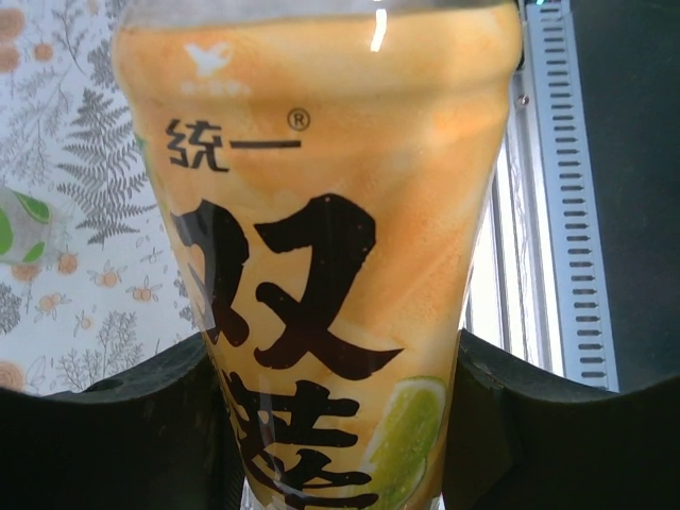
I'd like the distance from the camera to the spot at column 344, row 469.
Around 8.6 centimeters.
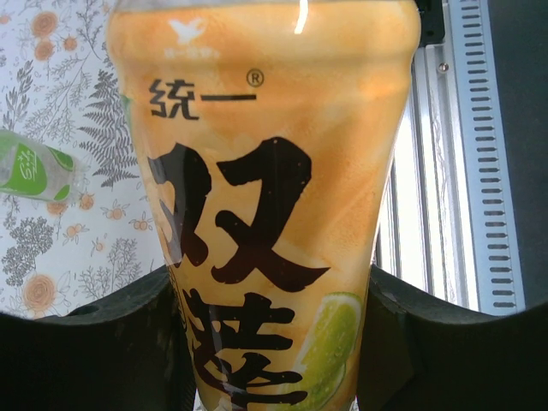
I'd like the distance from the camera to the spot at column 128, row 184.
Around 39.4 centimeters.
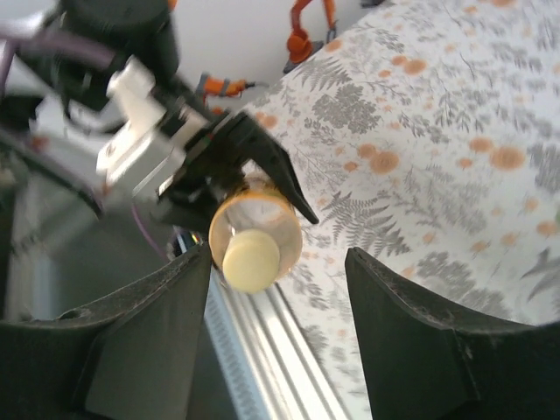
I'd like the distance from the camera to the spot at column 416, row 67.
Around 64.2 centimeters.
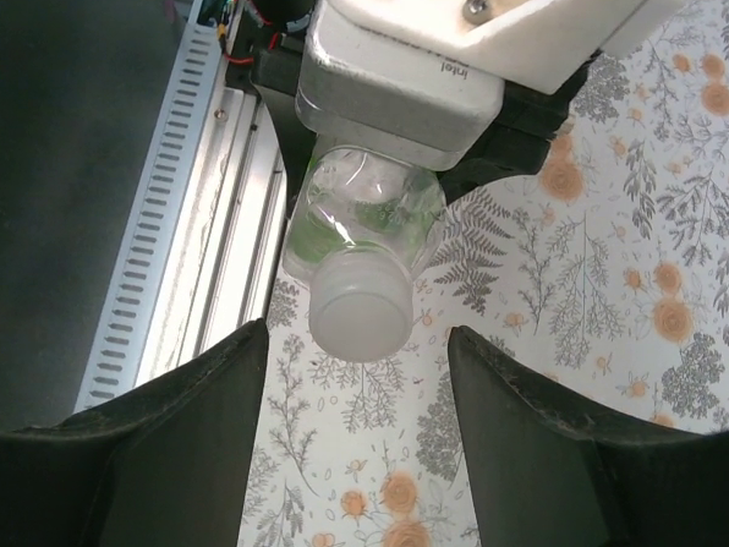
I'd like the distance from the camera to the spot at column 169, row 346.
Around 39.7 centimeters.
